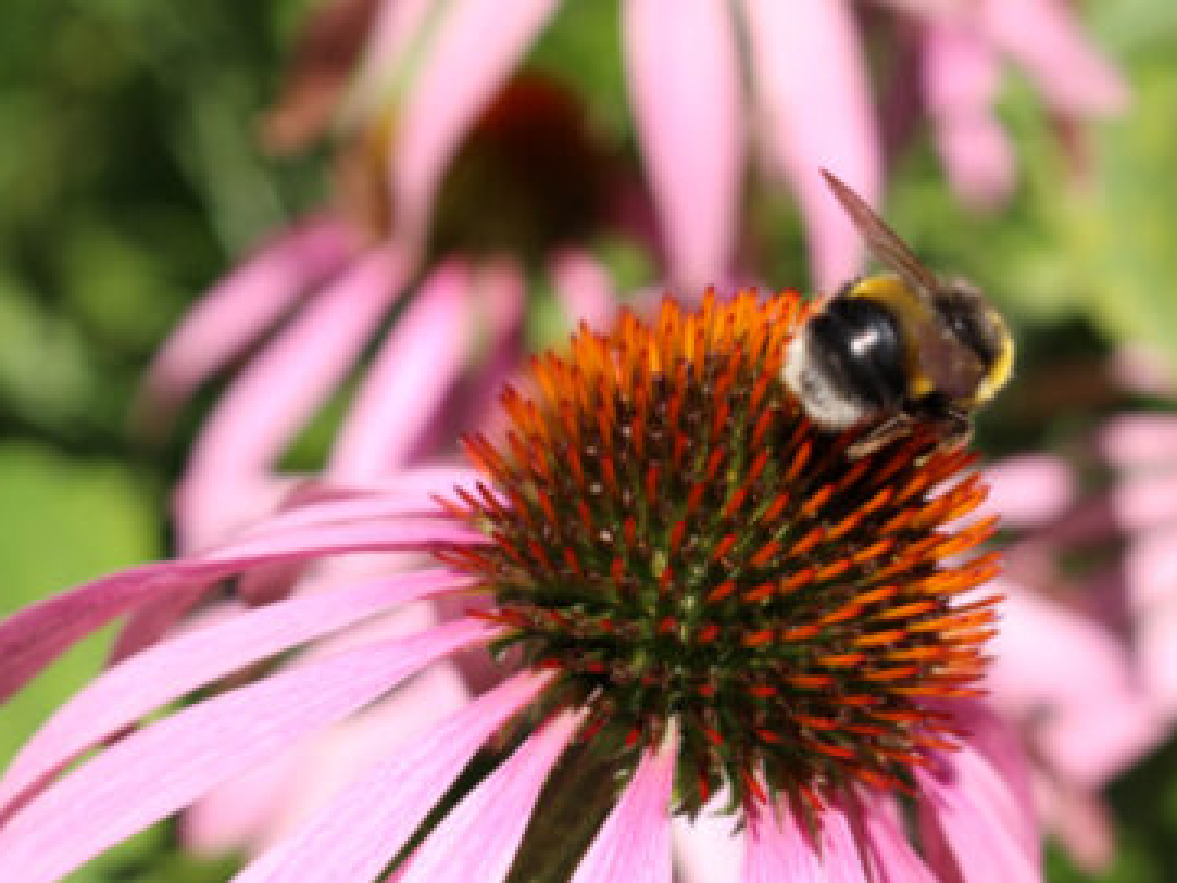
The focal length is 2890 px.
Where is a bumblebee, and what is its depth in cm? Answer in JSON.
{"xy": [898, 347], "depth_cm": 17.6}
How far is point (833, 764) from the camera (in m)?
0.172
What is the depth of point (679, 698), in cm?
17.1
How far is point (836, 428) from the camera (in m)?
0.174
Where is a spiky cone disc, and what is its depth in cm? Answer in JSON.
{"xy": [728, 562], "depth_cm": 17.4}
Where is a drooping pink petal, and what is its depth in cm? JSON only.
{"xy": [161, 783], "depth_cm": 15.5}
